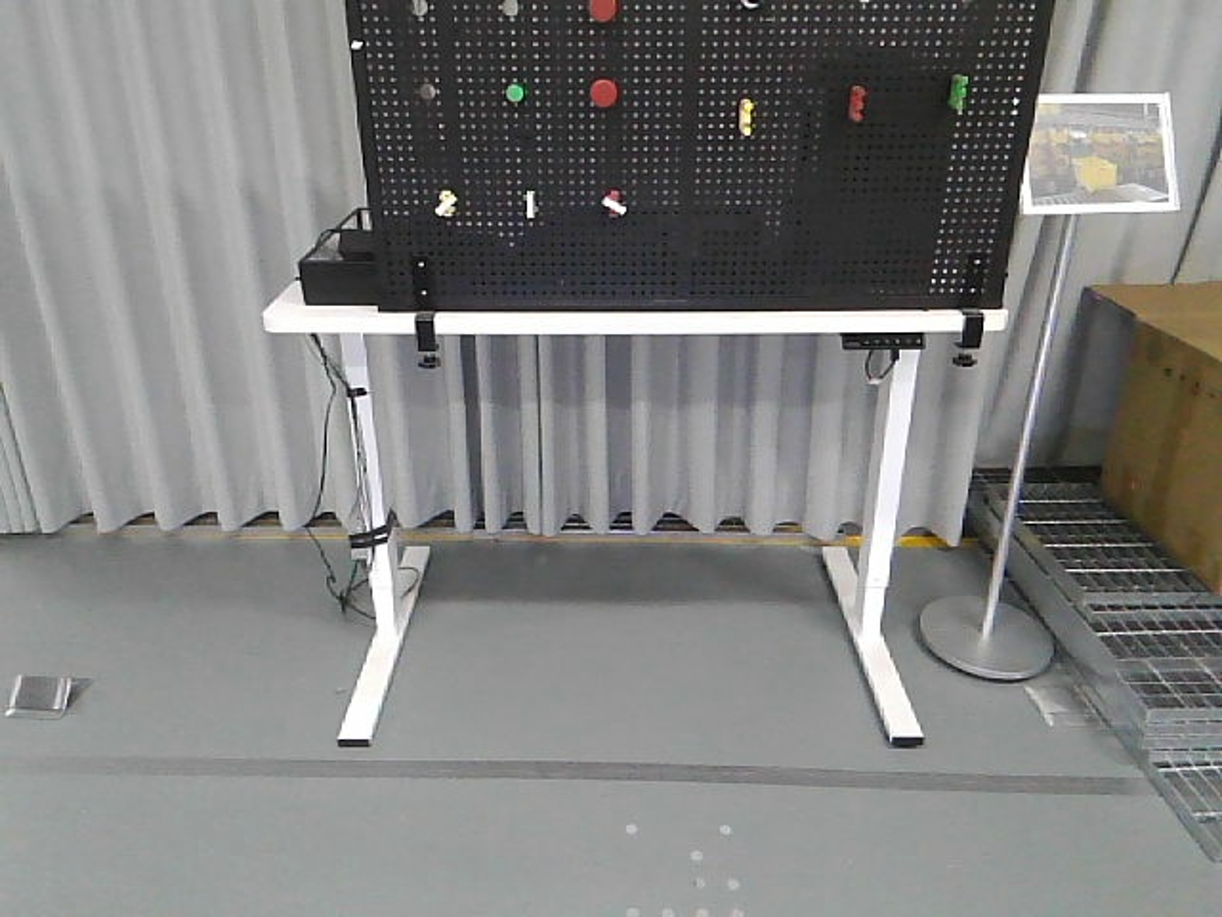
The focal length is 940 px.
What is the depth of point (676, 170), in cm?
141.4
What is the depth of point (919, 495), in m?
2.442
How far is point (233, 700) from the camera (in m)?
1.966
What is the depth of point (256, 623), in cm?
220.0
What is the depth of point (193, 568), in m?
2.408
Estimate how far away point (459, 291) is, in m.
1.489
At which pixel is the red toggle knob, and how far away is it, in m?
(858, 94), 1.348 m
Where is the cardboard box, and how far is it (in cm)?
(1152, 350), 200.7 cm
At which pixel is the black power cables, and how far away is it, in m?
(365, 522), 1.909 m
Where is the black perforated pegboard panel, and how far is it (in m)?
(545, 155), 1.373 m
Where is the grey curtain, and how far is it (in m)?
(167, 167), 2.098 m
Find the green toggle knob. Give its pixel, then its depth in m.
(959, 83), 1.339 m
